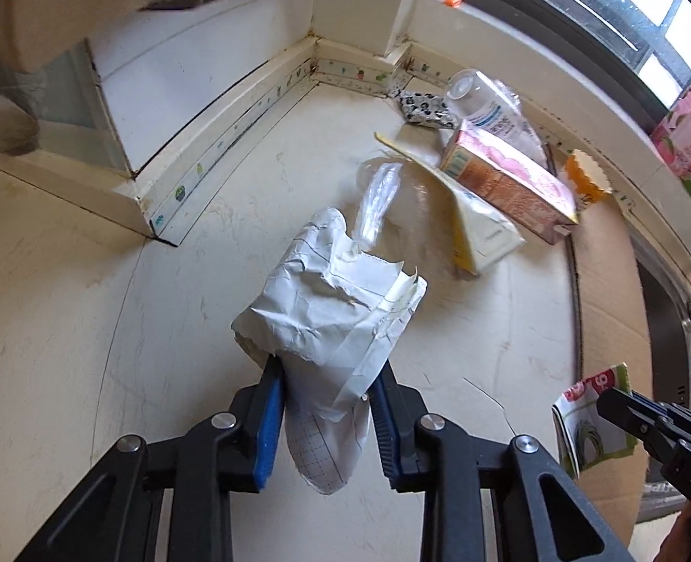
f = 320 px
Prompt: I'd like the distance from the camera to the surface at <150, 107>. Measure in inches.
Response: 5.3 in.

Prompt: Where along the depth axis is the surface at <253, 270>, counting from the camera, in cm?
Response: 18.7 cm.

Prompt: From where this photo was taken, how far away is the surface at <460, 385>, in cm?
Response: 18.2 cm.

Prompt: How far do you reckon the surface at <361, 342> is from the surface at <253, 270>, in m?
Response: 0.108 m.

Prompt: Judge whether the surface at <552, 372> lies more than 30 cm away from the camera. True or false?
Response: False.

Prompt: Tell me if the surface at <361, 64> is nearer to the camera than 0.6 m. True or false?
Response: True.

